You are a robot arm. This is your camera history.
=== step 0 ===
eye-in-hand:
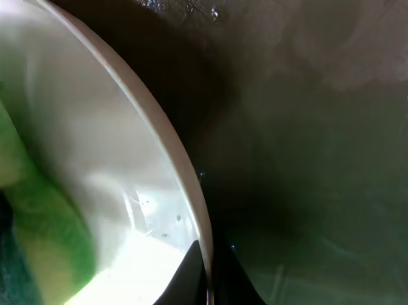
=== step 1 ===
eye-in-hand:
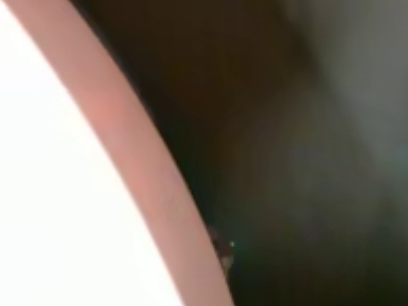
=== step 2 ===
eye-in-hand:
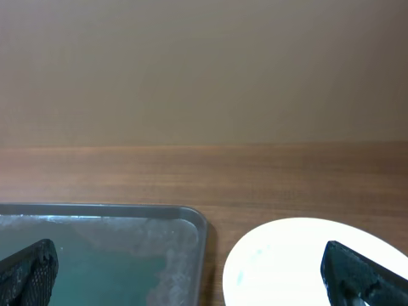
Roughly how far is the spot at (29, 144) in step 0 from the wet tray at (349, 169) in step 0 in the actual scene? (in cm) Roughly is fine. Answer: That's roughly 13 cm.
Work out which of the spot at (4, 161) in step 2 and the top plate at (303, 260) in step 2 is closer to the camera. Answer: The nearer one is the top plate at (303, 260) in step 2.
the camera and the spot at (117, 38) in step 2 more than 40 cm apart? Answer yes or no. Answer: Yes
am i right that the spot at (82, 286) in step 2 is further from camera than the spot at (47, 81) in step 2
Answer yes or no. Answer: No
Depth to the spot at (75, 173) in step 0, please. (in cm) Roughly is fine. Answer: Approximately 12 cm.
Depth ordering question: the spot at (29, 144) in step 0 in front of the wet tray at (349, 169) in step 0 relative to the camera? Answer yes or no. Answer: No
